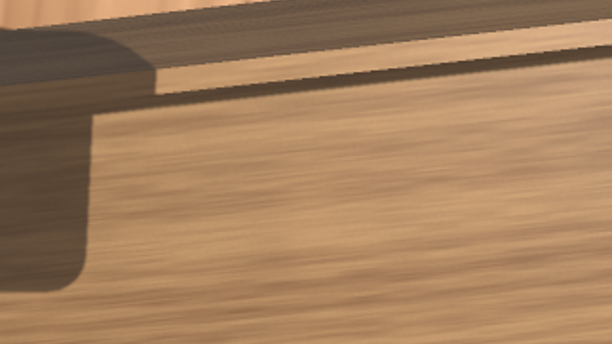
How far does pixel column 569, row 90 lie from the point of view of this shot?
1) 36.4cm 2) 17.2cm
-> 2
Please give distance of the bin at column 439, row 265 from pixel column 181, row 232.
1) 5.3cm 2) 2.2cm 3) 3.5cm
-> 1
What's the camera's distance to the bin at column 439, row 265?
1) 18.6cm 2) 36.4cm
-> 1
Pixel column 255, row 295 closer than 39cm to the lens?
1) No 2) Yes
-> 2
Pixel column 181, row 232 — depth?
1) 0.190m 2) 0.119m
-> 1
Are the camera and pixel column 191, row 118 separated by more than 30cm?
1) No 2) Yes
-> 1
